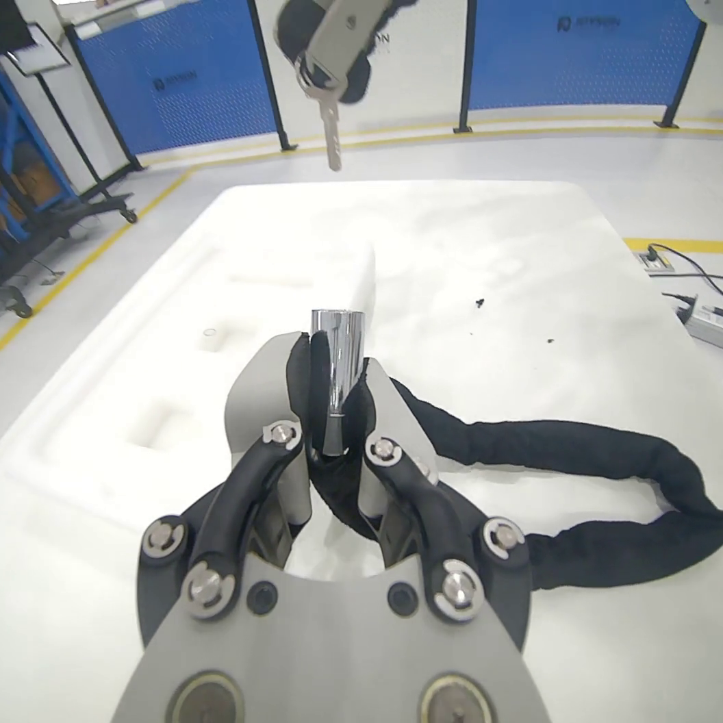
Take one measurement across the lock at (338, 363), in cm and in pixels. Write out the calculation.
True span ≈ 5.0 cm
Endpoints: (338, 309), (338, 453)
Apparent span = 453 − 309 = 144 px
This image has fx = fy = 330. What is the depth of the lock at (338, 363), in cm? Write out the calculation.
Depth = focal length × true span ÷ apparent span = 330 × 5.0 ÷ 144 = 11.5 cm
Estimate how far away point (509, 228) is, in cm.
41.5
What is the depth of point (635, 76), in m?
1.975
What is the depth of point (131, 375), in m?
0.261
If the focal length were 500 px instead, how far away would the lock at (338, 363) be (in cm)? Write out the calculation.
Depth = focal length × true span ÷ apparent span = 500 × 5.0 ÷ 144 = 17.4 cm
